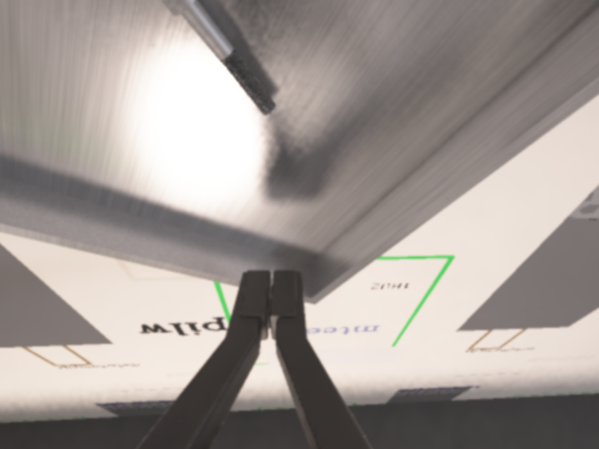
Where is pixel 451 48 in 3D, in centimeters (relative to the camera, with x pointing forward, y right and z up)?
(9.2, 4.1, 4.7)

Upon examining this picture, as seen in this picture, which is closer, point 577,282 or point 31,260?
point 31,260

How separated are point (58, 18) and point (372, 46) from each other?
0.253 feet

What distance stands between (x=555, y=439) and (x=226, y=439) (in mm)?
422

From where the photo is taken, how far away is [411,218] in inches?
4.77

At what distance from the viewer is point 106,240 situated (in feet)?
0.422

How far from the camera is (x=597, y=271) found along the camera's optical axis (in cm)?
19.8

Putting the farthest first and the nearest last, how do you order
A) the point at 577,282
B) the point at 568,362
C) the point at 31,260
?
the point at 568,362, the point at 577,282, the point at 31,260

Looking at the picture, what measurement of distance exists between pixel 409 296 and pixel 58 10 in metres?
0.204

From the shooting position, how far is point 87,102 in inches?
4.01

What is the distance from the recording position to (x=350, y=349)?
0.938ft

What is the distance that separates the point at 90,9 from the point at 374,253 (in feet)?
0.372

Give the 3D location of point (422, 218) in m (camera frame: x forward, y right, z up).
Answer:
(0.120, 0.043, 0.002)

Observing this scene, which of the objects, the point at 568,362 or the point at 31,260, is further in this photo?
the point at 568,362

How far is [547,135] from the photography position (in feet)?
0.393

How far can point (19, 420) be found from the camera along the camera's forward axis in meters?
0.440

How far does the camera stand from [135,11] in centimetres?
8.4

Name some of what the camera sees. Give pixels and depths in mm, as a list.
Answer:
- bolt [192,11]: 79 mm
- tray [327,30]: 88 mm
